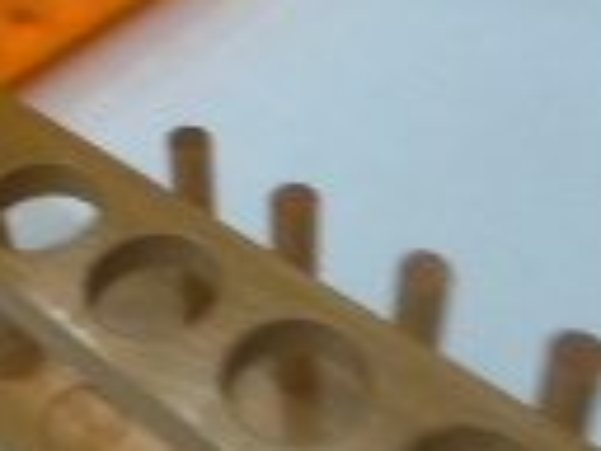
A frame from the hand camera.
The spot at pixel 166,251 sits 18 cm from the camera.
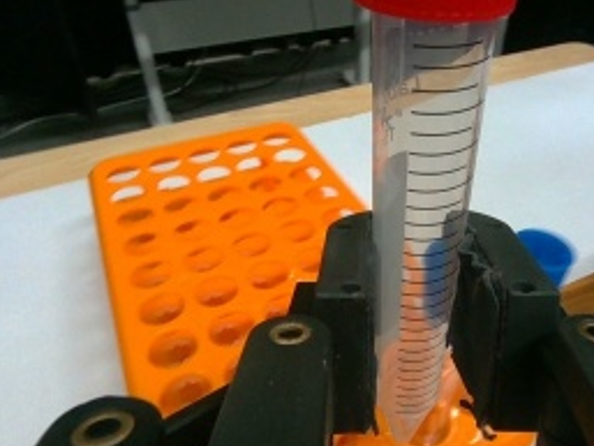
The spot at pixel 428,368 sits 9 cm from the camera.
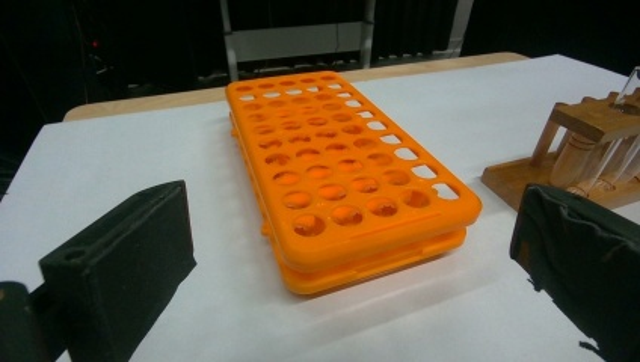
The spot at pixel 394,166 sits 23 cm from the camera.
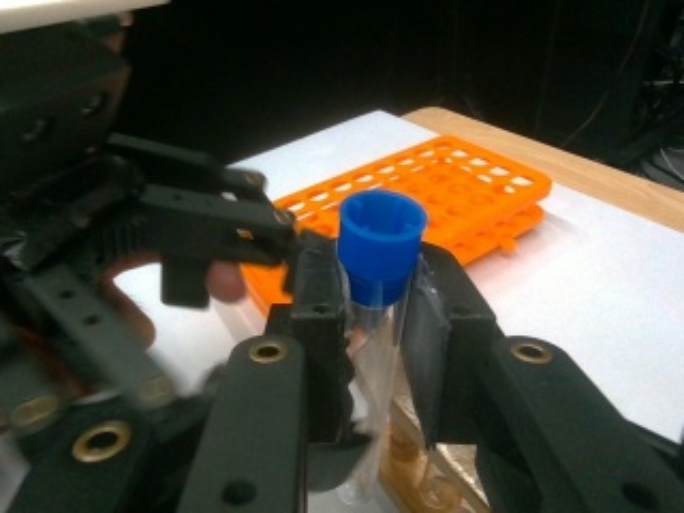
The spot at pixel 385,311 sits 9 cm from the camera.
